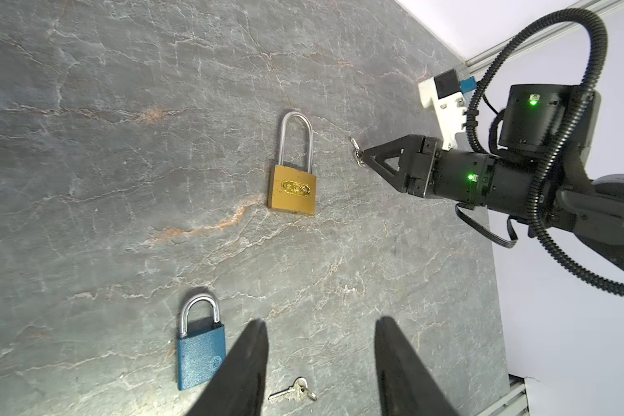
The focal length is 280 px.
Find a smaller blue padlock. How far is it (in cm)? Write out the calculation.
Position in the image: (201, 347)
Edge pixels: (178, 341), (225, 340)
Apparent size = √((225 - 178)² + (341 - 340)²) = 47 px
Physical size ≈ 3.7 cm
Distance = focal length · physical size / apparent size = 280 · 3.7 / 47 = 22.0 cm
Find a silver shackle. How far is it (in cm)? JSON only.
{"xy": [294, 113], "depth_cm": 33.9}
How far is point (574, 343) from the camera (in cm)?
53.9
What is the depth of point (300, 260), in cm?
31.0
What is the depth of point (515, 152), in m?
0.272
